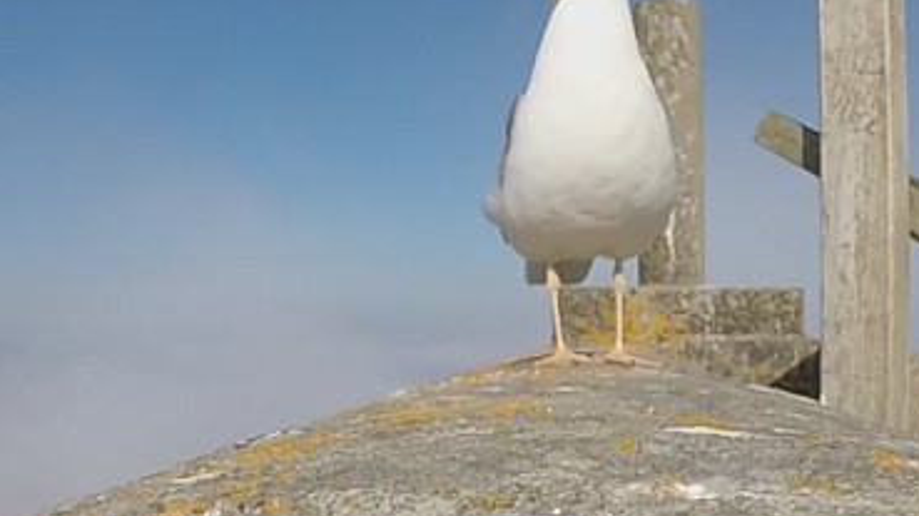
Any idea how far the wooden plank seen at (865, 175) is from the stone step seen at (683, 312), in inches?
31 inches

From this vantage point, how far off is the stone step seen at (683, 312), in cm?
373 centimeters

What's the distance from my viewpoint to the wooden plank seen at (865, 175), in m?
3.11 meters

